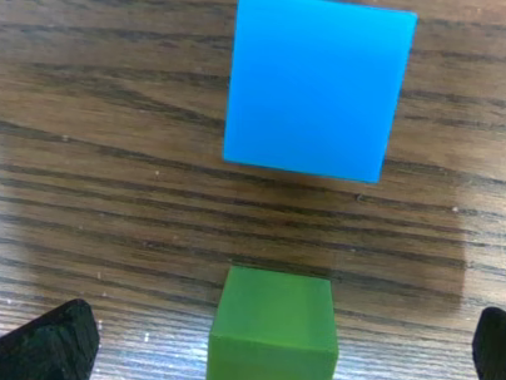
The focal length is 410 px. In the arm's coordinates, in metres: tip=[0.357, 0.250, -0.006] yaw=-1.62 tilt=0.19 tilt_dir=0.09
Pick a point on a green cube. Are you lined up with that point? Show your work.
Green cube: pixel (273, 339)
Spot straight below the gripper: (283, 325)
Error right in the image ≈ -0.001 m
Error up in the image ≈ 0.009 m, after correcting for the viewing angle (in raw pixels, the point is below the landing spot)
Image right, in the arm's axes = (cos(yaw), sin(yaw)) = (cos(-1.62), sin(-1.62)) = (-0.049, -0.999)
Image up, in the arm's axes = (-sin(yaw), cos(yaw)) = (0.999, -0.049)
Move = error right × image right + error up × image up = -0.001 × (-0.049, -0.999) + 0.009 × (0.999, -0.049) = (0.009, 0.001) m
Target = tip + move = (0.357, 0.250) + (0.009, 0.001) = (0.366, 0.251) m
Distance to move = √(0.009² + 0.001²) = 0.009 m
Lined up (within 0.02 m)? 0.009 < 0.02, so yes
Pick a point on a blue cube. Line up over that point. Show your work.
Blue cube: pixel (320, 83)
Spot straight below the gripper: (283, 325)
Error right in the image ≈ 0.005 m
Error up in the image ≈ 0.057 m
Image right, in the arm's axes = (cos(yaw), sin(yaw)) = (cos(-1.62), sin(-1.62)) = (-0.049, -0.999)
Image up, in the arm's axes = (-sin(yaw), cos(yaw)) = (0.999, -0.049)
Move = error right × image right + error up × image up = 0.005 × (-0.049, -0.999) + 0.057 × (0.999, -0.049) = (0.057, -0.008) m
Target = tip + move = (0.357, 0.250) + (0.057, -0.008) = (0.414, 0.242) m
Distance to move = √(0.057² + (-0.008)²) = 0.058 m
Lined up before moving (within 0.02 m)? 0.058 ≥ 0.02, so no
